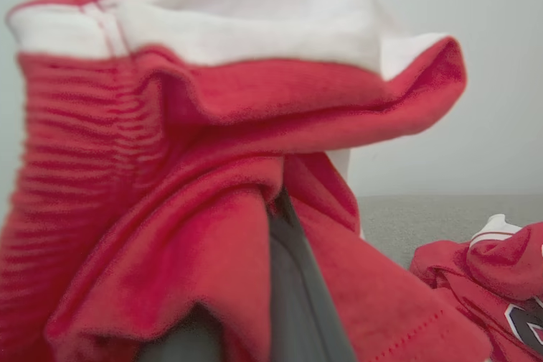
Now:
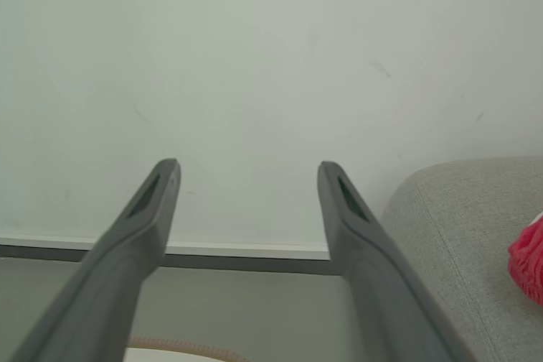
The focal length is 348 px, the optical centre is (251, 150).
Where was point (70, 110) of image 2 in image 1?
out of view
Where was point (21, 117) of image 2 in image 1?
out of view
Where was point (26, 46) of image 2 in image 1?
out of view
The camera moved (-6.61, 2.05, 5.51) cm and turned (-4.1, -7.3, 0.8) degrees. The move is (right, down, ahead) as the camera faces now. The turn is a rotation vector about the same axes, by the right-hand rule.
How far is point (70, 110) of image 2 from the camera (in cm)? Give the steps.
Same point in image 1: out of view, so can't triangulate
Depth ≈ 67.1 cm
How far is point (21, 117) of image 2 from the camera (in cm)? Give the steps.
Same point in image 1: out of view, so can't triangulate
Depth ≈ 69.6 cm
